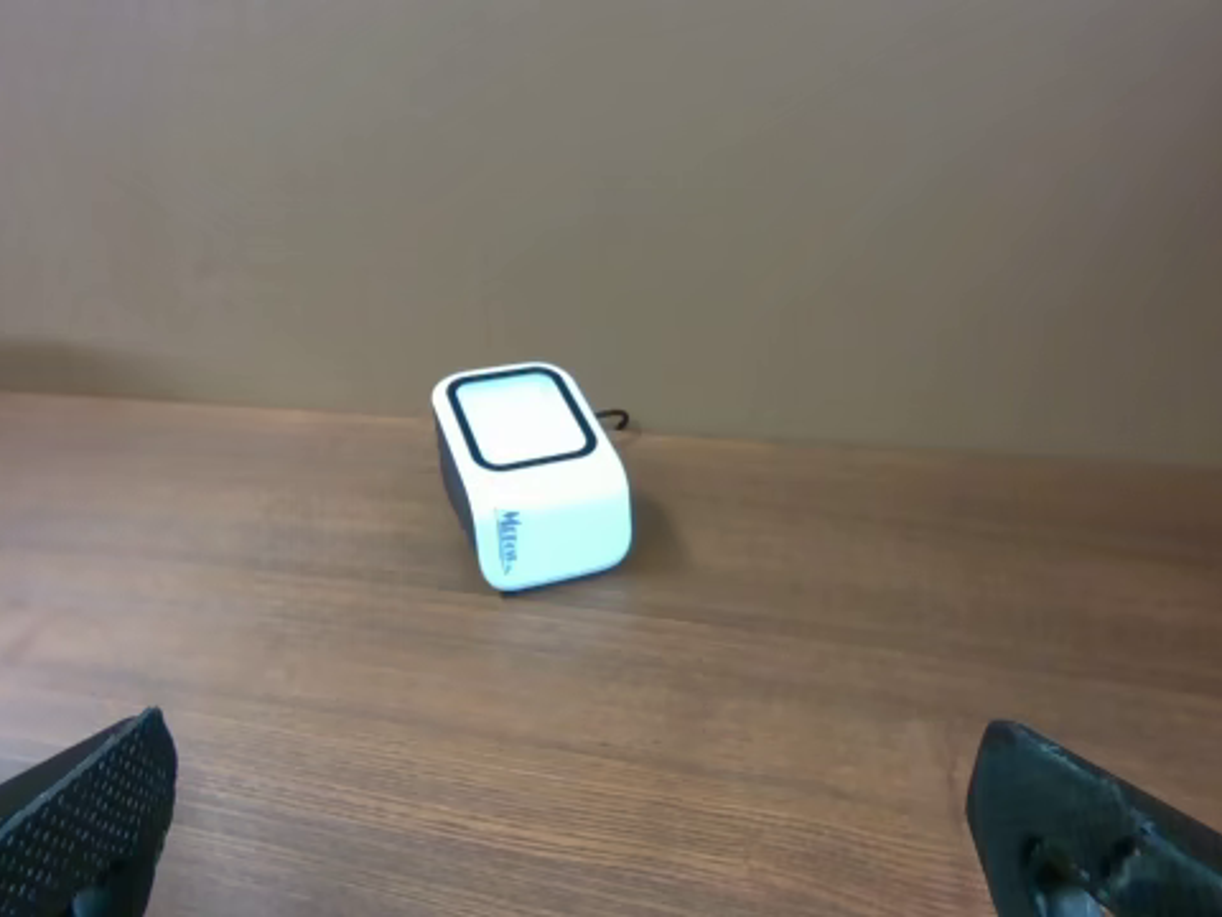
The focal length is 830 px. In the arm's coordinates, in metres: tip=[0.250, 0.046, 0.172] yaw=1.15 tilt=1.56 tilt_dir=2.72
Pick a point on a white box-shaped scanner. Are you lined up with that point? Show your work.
White box-shaped scanner: pixel (525, 477)
Spot straight below the gripper: below the image
Offset right in the image ≈ -0.029 m
Offset up in the image ≈ 0.324 m
Image right, in the arm's axes = (cos(yaw), sin(yaw)) = (cos(1.15), sin(1.15)) = (0.408, 0.913)
Image up, in the arm's axes = (-sin(yaw), cos(yaw)) = (-0.913, 0.408)
Move = offset right * image right + offset up * image up = -0.029 * (0.408, 0.913) + 0.324 * (-0.913, 0.408) = (-0.308, 0.106) m
Target = tip + move = (0.250, 0.046) + (-0.308, 0.106) = (-0.058, 0.152) m
Length of the move = sqrt((-0.308)^2 + 0.106^2) = 0.326 m
Lined up (within 0.02 m)? 0.326 >= 0.02, so no
